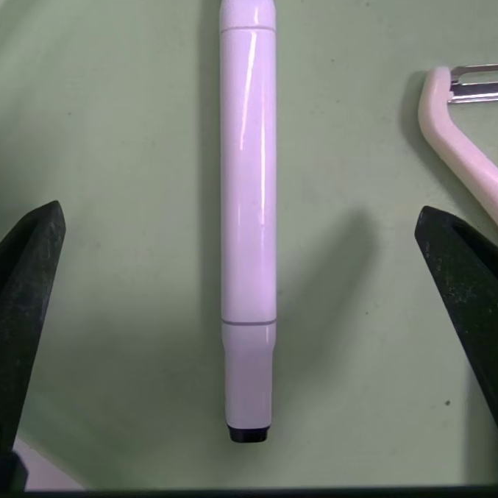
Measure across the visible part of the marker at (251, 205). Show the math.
Physical size ≈ 1.6 cm
Opposite edges: (221, 205), (276, 205)
Size in the image = 276 - 221 = 55 px
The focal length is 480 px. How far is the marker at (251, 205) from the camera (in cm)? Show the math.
Depth = focal length × physical size / size in the image = 480 × 1.6 / 55 = 14.0 cm
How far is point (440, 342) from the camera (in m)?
0.15
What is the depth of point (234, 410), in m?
0.14
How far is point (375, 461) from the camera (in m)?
0.15
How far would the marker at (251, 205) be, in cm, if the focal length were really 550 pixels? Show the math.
Depth = focal length × physical size / size in the image = 550 × 1.6 / 55 = 16.0 cm
